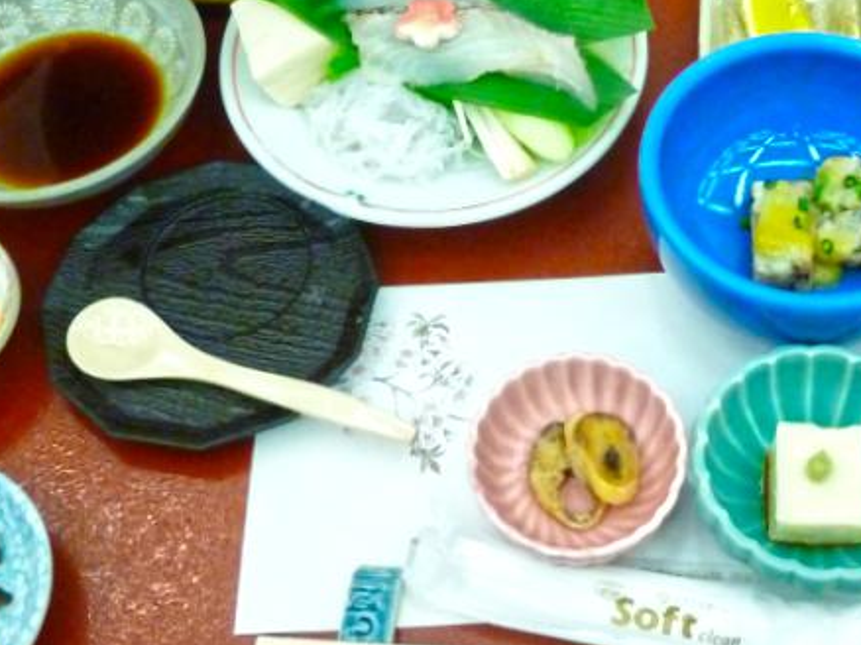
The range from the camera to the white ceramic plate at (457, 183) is 60.6 cm.
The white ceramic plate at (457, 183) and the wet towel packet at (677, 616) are 18.6 cm apart.
